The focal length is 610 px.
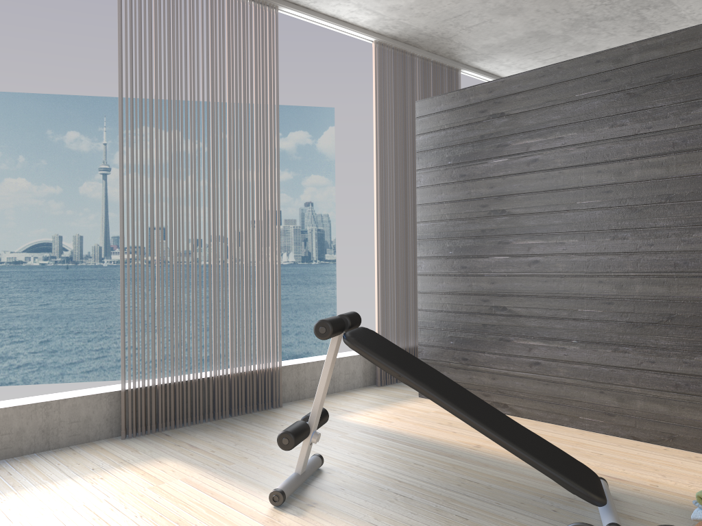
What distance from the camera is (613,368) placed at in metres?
3.36

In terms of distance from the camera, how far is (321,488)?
2.62 meters

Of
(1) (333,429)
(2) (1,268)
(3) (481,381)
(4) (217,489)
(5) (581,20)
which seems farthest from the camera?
(2) (1,268)

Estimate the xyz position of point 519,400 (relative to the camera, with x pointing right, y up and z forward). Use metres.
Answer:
(1.05, -0.86, 3.78)

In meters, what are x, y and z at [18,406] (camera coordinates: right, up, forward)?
(-1.70, -0.73, 3.10)

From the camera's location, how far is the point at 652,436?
126 inches

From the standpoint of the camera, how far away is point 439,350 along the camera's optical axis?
4.25 meters

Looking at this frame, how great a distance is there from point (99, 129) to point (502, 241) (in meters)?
31.5

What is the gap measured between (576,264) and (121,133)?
8.81 ft

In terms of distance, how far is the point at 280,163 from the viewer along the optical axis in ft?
110

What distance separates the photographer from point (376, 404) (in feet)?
13.7

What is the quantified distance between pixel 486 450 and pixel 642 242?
138 centimetres

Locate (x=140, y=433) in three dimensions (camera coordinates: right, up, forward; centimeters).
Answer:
(-121, -99, 351)

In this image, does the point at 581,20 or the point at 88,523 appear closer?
the point at 88,523

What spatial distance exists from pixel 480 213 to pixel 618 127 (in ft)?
3.28

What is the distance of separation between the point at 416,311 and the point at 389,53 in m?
2.12

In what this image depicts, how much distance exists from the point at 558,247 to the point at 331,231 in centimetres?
3054

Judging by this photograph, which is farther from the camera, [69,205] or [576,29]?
[69,205]

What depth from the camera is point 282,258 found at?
3338cm

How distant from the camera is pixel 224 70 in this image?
152 inches

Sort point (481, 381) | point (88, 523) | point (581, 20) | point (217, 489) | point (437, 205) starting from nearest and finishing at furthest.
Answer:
1. point (88, 523)
2. point (217, 489)
3. point (481, 381)
4. point (437, 205)
5. point (581, 20)

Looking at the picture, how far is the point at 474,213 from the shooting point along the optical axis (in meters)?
4.03

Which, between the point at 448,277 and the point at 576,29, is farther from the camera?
the point at 576,29
